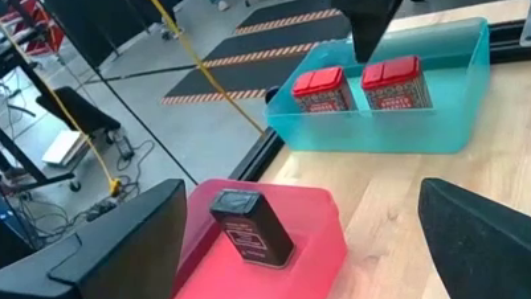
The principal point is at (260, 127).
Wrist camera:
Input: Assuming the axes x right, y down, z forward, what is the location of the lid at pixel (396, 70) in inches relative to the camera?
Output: (6.1, -2.5, 19.2)
